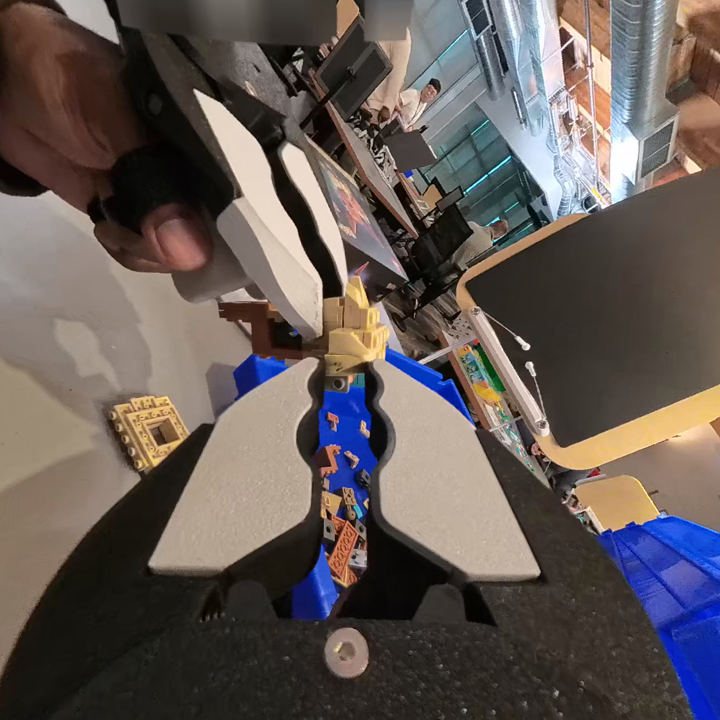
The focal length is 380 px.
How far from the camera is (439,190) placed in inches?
198.72

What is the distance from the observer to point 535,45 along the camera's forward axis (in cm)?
528.8

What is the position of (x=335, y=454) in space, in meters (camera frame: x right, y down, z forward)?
(-0.025, 0.094, 0.357)

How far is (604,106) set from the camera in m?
5.012

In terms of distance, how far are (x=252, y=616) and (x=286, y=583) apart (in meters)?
0.018

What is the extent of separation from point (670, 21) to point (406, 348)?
292.1 centimetres

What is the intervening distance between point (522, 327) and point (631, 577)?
0.365m

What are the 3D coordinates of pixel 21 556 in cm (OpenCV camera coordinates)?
(-14.5, 8.5, 15.1)

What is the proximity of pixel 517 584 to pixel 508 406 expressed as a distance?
8.065 ft

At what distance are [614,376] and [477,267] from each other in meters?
0.251

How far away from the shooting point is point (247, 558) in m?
0.061

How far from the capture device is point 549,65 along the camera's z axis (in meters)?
5.422

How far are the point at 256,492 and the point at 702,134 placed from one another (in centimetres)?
554.2

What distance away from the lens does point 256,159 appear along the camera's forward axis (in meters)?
0.150

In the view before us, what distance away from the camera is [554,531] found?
0.230 ft

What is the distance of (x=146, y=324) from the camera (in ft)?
0.903

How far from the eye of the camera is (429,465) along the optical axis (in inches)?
3.30

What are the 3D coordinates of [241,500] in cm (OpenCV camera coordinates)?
(-2.4, 2.8, 7.2)
